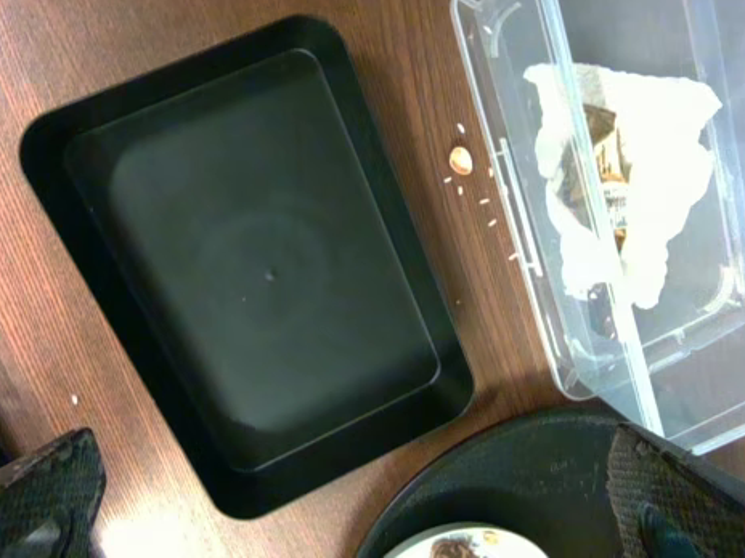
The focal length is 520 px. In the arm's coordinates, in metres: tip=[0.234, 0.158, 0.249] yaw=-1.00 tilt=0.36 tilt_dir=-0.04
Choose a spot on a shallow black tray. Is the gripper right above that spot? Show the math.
Shallow black tray: at (209, 173)
Where the gripper would land: (274, 260)
Offset right in the picture ≈ -0.039 m
Offset up in the picture ≈ 0.056 m
Picture right, in the arm's axes = (cos(yaw), sin(yaw)) = (cos(-1.00), sin(-1.00)) = (0.540, -0.841)
Picture up, in the arm's axes = (-sin(yaw), cos(yaw)) = (0.841, 0.540)
Move = offset right * picture right + offset up * picture up = -0.039 * (0.540, -0.841) + 0.056 * (0.841, 0.540) = (0.026, 0.063) m
Target = tip + move = (0.234, 0.158) + (0.026, 0.063) = (0.260, 0.221) m
Length of the move = sqrt(0.026^2 + 0.063^2) = 0.068 m
Lined up (within 0.02 m)? 0.068 >= 0.02, so no
